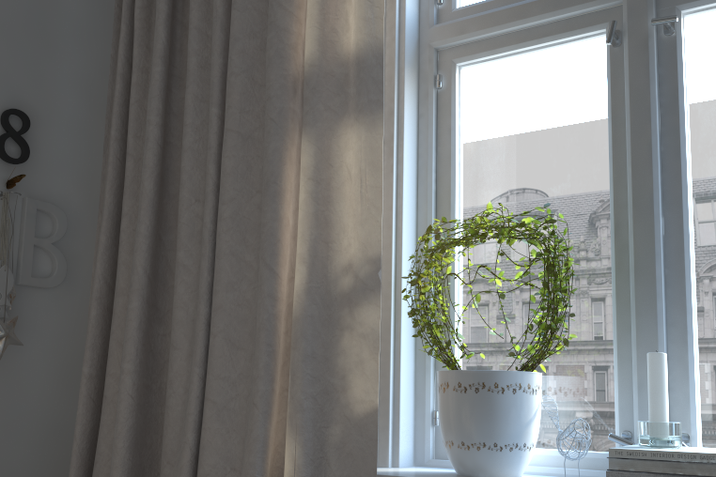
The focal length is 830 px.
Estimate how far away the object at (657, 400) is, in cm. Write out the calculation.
Endpoints: (660, 351), (660, 448)
True size ≈ 17.2 cm
Size in the image = 448 - 351 = 97 px
Distance from the camera = focal length * true size / size in the image = 830 * 17.2 / 97 = 147.2 cm
